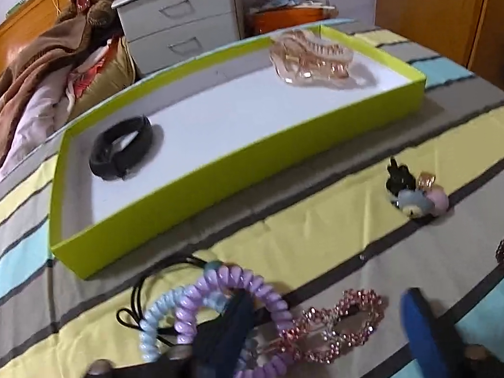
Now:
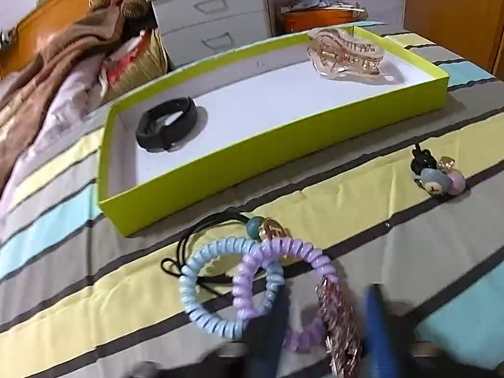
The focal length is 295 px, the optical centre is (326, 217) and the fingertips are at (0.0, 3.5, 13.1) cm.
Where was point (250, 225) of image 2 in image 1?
[207, 269]
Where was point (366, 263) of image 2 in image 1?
[340, 303]
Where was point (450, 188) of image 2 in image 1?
[431, 209]
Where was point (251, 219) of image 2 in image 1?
[208, 263]
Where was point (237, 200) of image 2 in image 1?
[195, 235]
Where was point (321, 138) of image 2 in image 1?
[286, 156]
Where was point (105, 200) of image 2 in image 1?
[56, 244]
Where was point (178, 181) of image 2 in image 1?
[132, 216]
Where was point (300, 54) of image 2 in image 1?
[263, 60]
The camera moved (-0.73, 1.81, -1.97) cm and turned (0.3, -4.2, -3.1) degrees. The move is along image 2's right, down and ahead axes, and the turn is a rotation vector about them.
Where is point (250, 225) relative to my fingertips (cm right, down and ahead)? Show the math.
Match in image 1: (207, 269)
Lens distortion: small
Corrected for the turn = (207, 269) rotated by (-0.3, 4.2, 3.1) degrees = (229, 263)
Disparity in y = 263 − 225 = 38 px
Pixels from centre = 263 − 217 = 46 px
Depth = (focal length × move down − pixels from centre × move ahead) / disparity = (295 × 1.81 − 46 × (-1.97)) / 38 = (533.95 − (-90.62)) / 38 = 624.57 / 38 = 16.4 cm
Right of the camera = (x − centre x) × depth / focal length = (250 − 326) × 16.4 / 295 = -4.2 cm
Down from the camera = (y − centre y) × depth / focal length = (225 − 217) × 16.4 / 295 = 0.4 cm
From the fingertips = (right, down, depth) − fingertips = (-4.2, 0.4, 16.4) − (0.0, 3.5, 13.1) = (-4.2, -3.1, 3.3) cm
Between the fingers? no
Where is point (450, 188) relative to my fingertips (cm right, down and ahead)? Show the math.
Match in image 1: (431, 209)
Lens distortion: too large to triangulate
Depth by eye ≈ 16.9 cm
Right of the camera ≈ 7.6 cm
Down from the camera ≈ -1.8 cm
From the fingertips = (right, down, depth) − fingertips = (7.6, -1.8, 16.9) − (0.0, 3.5, 13.1) = (7.6, -5.3, 3.8) cm
Between the fingers? no
